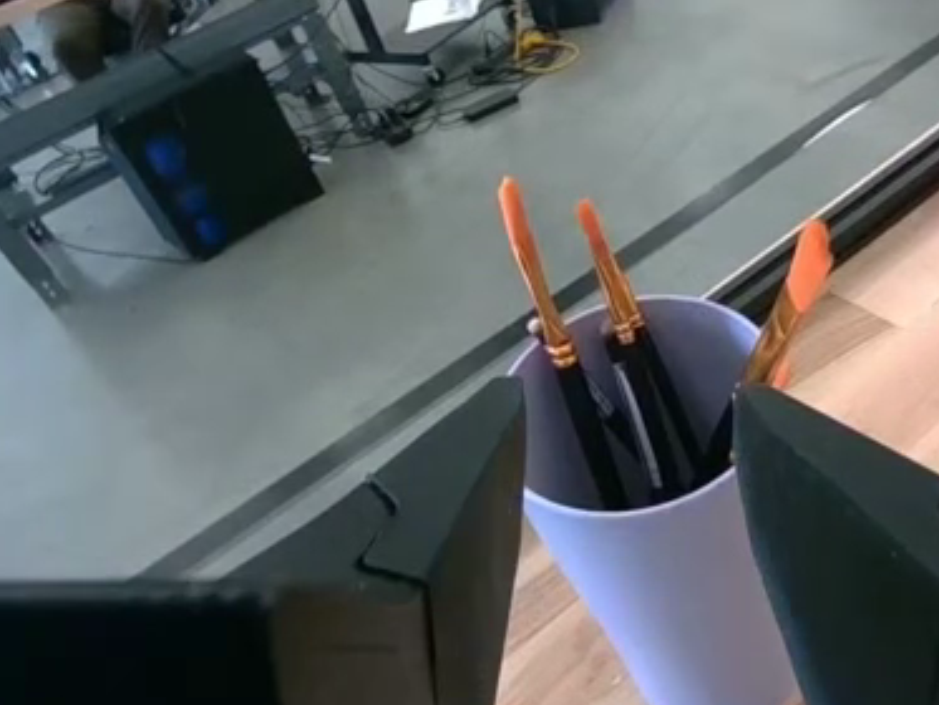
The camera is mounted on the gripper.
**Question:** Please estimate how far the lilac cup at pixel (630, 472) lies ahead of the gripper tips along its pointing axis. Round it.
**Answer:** ~0.12m

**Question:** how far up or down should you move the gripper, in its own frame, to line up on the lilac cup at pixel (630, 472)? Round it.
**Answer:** 0.09m down

